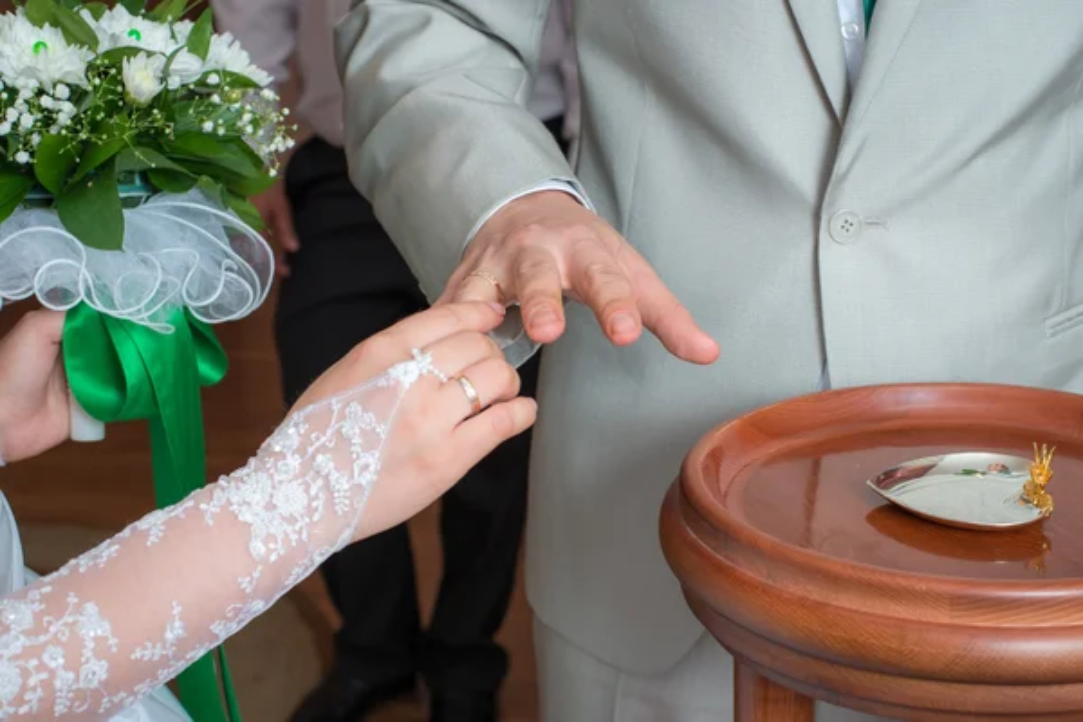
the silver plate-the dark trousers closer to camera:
silver plate
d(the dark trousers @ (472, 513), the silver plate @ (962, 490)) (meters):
1.91
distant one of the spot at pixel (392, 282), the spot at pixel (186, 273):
spot at pixel (392, 282)
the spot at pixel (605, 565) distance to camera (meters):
1.68
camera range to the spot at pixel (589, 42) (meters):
1.62
